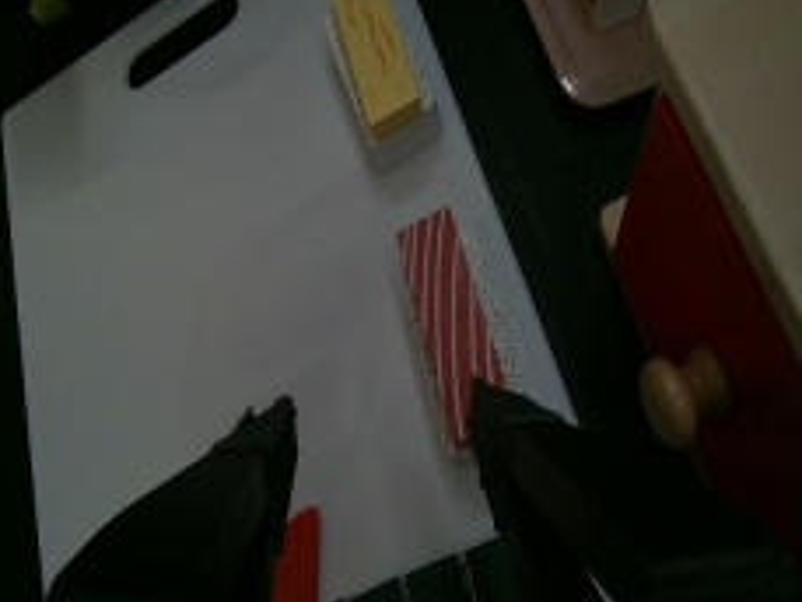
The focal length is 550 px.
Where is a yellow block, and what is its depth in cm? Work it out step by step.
Position in the image: (372, 43)
Endpoints: (349, 53), (400, 38)
Size in the image = sqrt((400 - 349)**2 + (53 - 38)**2) = 53 px
True size ~ 2.4 cm
Distance from the camera = focal length * true size / size in the image = 550 * 2.4 / 53 = 24.9 cm
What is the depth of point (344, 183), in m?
0.284
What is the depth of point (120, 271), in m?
0.314
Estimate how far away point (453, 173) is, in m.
0.269
